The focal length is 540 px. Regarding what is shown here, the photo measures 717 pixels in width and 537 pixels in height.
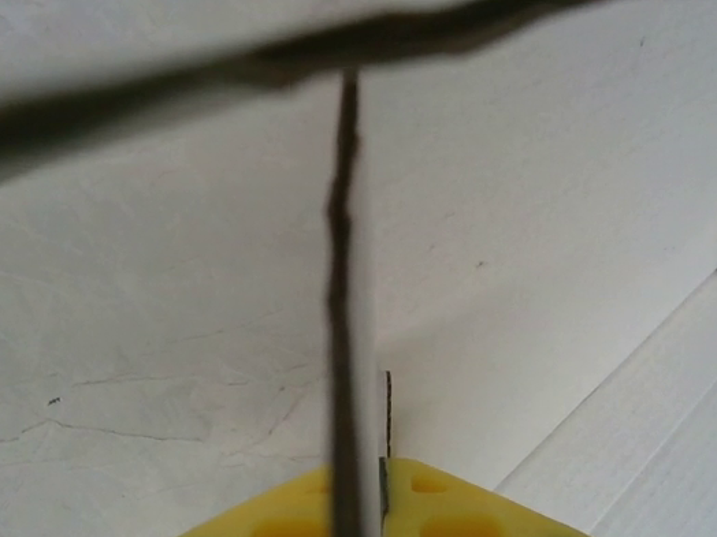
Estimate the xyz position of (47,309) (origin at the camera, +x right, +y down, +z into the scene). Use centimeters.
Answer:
(-12.8, 1.7, 22.1)

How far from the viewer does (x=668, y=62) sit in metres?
0.303

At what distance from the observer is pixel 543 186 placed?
268 millimetres

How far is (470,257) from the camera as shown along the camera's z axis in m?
0.252

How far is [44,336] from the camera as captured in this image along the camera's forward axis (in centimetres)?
21.8

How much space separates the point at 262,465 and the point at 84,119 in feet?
0.561

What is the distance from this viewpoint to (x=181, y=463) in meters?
0.214

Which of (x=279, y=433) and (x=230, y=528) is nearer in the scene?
(x=230, y=528)

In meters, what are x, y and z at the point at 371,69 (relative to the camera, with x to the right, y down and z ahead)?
(0.007, -0.099, 0.270)

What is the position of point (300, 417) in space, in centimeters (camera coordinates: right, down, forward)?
(-2.4, 6.3, 22.5)

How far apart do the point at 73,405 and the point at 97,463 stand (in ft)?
0.083

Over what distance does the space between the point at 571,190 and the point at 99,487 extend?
252 mm

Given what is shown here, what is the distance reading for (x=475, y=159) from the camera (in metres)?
0.265

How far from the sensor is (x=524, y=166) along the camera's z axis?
269 mm

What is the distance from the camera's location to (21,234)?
22.7 cm

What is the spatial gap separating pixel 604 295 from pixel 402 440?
123 millimetres

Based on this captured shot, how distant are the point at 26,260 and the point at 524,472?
230mm

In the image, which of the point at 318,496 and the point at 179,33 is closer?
the point at 318,496

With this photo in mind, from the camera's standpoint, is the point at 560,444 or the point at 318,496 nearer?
the point at 318,496

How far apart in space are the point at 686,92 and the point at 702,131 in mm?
25

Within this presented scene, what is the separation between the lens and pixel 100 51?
25.3 centimetres

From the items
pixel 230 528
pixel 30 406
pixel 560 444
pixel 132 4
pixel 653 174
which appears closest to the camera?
pixel 230 528

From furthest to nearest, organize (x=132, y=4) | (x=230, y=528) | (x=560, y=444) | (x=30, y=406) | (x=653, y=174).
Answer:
1. (x=653, y=174)
2. (x=132, y=4)
3. (x=560, y=444)
4. (x=30, y=406)
5. (x=230, y=528)
